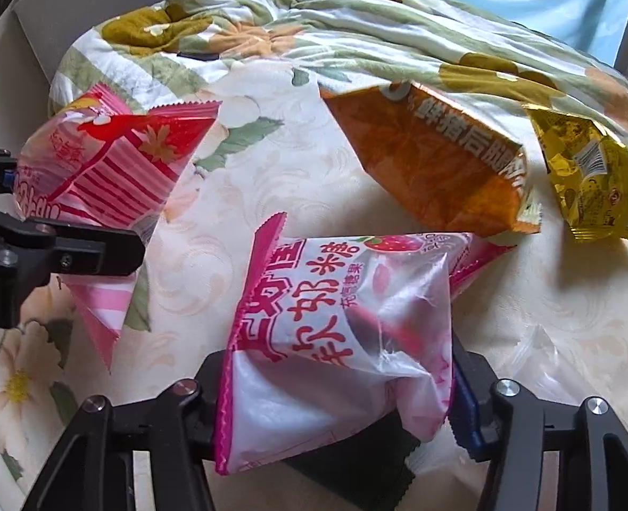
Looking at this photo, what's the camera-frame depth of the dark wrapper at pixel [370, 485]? The range from the camera to the dark wrapper at pixel [370, 485] is 11.1 centimetres.
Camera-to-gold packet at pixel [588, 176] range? The scene depth at the gold packet at pixel [588, 176] is 13.8 centimetres.
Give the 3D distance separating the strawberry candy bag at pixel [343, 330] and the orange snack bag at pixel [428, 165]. From the strawberry candy bag at pixel [343, 330] to the orange snack bag at pixel [428, 165] it is 8.5 centimetres.
